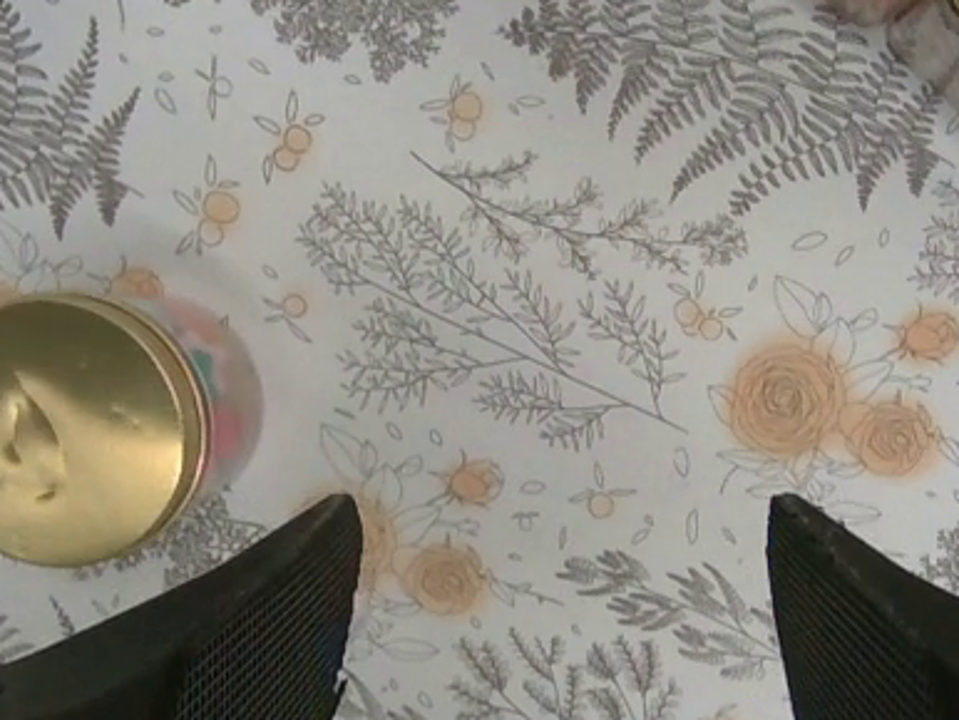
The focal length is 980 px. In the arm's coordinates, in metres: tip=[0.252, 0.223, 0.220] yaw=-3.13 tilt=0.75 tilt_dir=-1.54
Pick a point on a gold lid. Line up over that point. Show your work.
Gold lid: at (63, 410)
Where the gripper would land: (580, 374)
Gap right in the picture: about -0.152 m
Gap up in the picture: about -0.003 m
Picture right, in the arm's axes = (cos(yaw), sin(yaw)) = (cos(-3.13), sin(-3.13)) = (-1.000, -0.012)
Picture up, in the arm's axes = (-sin(yaw), cos(yaw)) = (0.012, -1.000)
Move = gap right * picture right + gap up * picture up = -0.152 * (-1.000, -0.012) + (-0.003) * (0.012, -1.000) = (0.152, 0.005) m
New position = tip + move = (0.252, 0.223) + (0.152, 0.005) = (0.404, 0.228) m
Length of the move = sqrt(0.152^2 + 0.005^2) = 0.152 m
Lined up already (within 0.02 m)? 0.152 >= 0.02, so no
